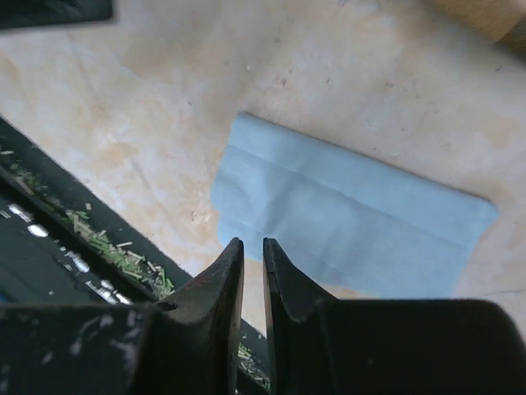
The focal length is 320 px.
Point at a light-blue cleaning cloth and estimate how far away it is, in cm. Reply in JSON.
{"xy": [364, 225], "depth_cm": 17.1}
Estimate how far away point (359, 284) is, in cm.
17.9
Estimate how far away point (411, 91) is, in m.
0.154
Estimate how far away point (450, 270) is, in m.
0.170
